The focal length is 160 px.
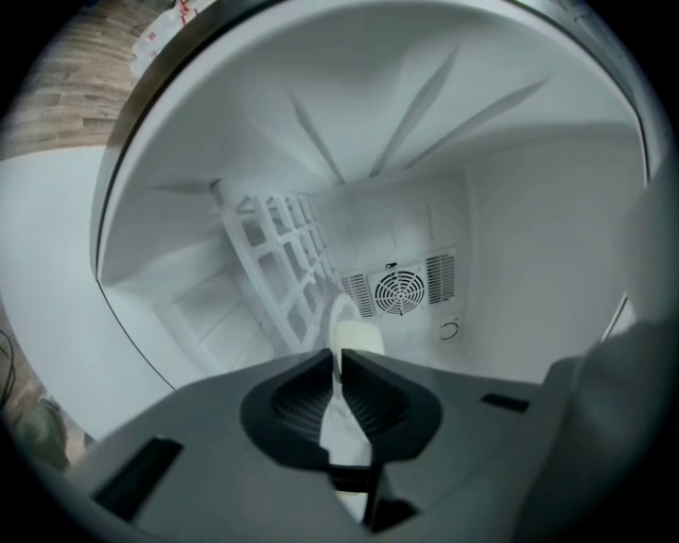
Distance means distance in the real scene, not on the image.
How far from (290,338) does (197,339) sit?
169 millimetres

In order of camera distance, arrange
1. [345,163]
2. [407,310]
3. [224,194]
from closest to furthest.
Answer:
1. [224,194]
2. [345,163]
3. [407,310]

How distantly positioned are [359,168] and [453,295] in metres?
0.26

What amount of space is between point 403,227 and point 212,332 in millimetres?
301

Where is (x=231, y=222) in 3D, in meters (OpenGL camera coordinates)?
(-0.047, 0.022, -0.062)

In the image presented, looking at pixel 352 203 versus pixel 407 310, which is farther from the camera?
pixel 407 310

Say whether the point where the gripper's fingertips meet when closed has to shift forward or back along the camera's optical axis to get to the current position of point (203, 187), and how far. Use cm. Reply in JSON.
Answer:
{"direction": "back", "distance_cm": 5.7}

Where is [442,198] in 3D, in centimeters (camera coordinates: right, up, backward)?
(14.5, 10.1, -18.9)

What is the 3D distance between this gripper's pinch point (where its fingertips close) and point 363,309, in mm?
168

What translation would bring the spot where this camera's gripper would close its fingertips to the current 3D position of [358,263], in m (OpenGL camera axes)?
(0.022, 0.065, -0.133)

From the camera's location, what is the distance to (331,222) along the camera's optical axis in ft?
0.73

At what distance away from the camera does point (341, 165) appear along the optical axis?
0.10 meters

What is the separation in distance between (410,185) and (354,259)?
0.13 metres

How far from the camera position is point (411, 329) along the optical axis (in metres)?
0.28

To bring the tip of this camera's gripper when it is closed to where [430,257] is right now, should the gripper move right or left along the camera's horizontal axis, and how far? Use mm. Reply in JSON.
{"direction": "right", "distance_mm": 131}

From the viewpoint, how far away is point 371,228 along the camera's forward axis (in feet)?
0.72

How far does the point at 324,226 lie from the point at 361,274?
0.09 m

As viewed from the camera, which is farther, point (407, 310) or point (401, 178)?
point (407, 310)

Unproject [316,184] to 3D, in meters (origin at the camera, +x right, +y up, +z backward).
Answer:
(-0.020, 0.078, -0.133)

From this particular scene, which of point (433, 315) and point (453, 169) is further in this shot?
point (433, 315)

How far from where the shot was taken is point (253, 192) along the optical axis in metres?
0.08

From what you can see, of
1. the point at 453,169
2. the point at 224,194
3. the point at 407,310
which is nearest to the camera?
the point at 224,194

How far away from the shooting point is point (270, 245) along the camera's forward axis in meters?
0.09

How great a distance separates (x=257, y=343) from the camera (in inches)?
9.80

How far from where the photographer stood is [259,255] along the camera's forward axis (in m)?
0.07

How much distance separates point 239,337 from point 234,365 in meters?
0.04

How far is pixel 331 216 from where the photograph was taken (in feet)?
0.72
